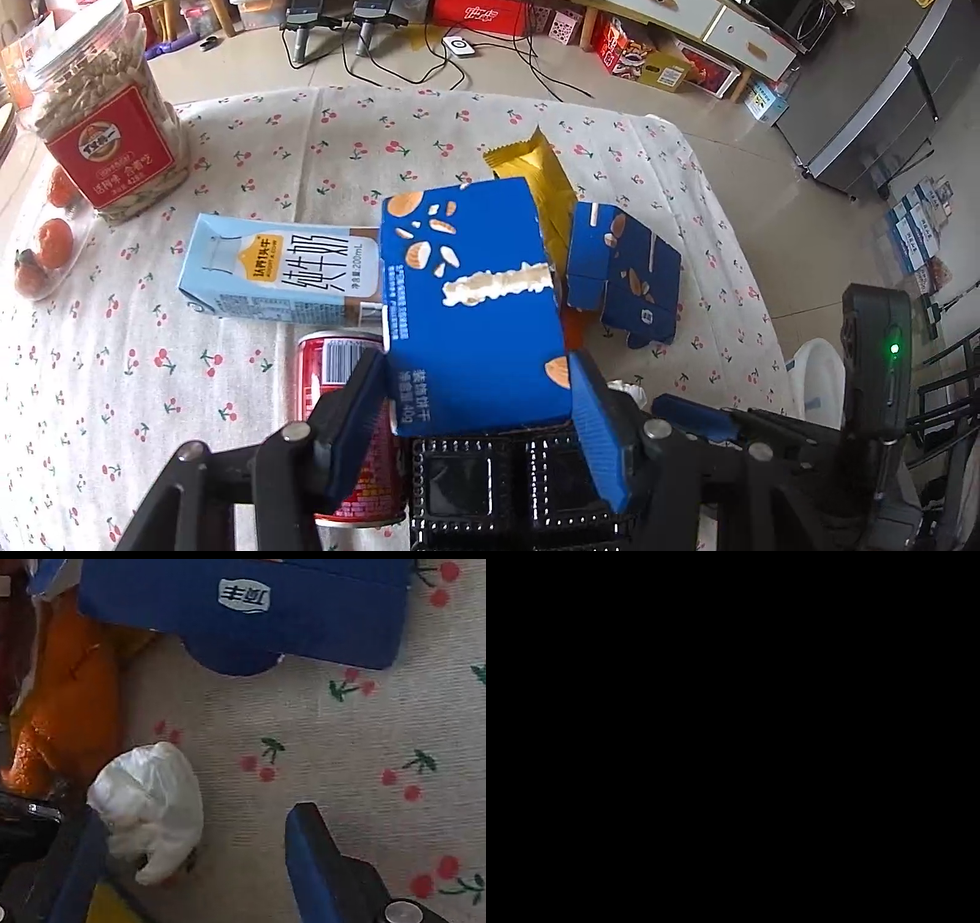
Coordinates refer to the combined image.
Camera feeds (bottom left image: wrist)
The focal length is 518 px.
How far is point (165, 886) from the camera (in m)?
0.137
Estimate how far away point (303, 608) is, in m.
0.124
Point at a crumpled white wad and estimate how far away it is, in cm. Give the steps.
Location: (150, 810)
Edge pixels: (125, 751), (176, 870)
Size in pixels = sqrt((176 - 125)**2 + (870 - 751)**2) = 129 px
Real size ~ 3.5 cm
Distance from the camera = focal length * real size / size in pixels = 518 * 3.5 / 129 = 14.1 cm
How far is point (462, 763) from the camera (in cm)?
11.2
